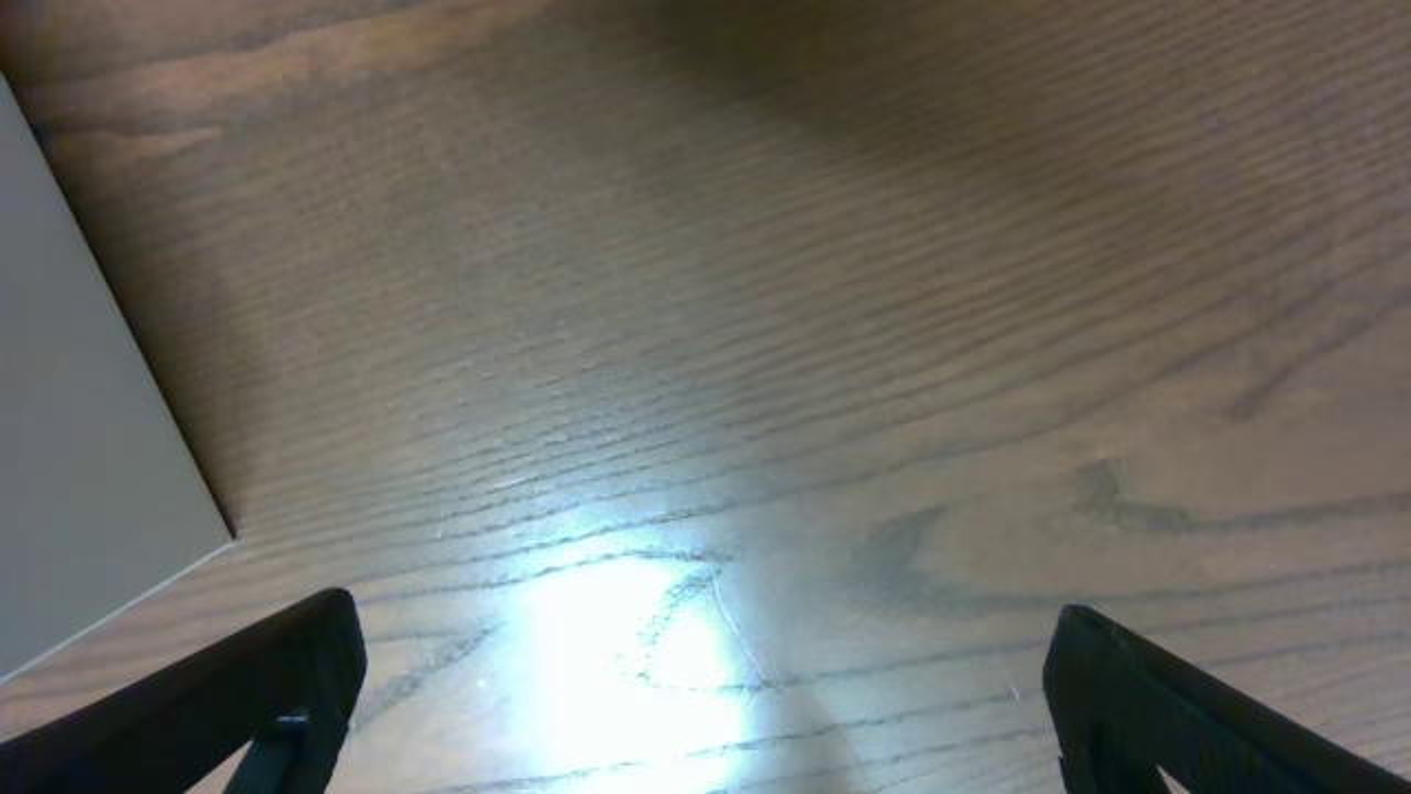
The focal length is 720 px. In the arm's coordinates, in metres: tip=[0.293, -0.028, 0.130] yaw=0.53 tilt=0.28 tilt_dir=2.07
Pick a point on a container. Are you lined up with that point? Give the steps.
Container: pixel (91, 378)
Where the gripper would land: (696, 436)
Error right in the image ≈ -0.179 m
Error up in the image ≈ 0.020 m
Image right, in the arm's axes = (cos(yaw), sin(yaw)) = (cos(0.53), sin(0.53)) = (0.863, 0.506)
Image up, in the arm's axes = (-sin(yaw), cos(yaw)) = (-0.506, 0.863)
Move = error right × image right + error up × image up = -0.179 × (0.863, 0.506) + 0.020 × (-0.506, 0.863) = (-0.165, -0.073) m
Target = tip + move = (0.293, -0.028) + (-0.165, -0.073) = (0.128, -0.101) m
Length of the move = √((-0.165)² + (-0.073)²) = 0.180 m
Lined up (within 0.02 m)? 0.180 ≥ 0.02, so no
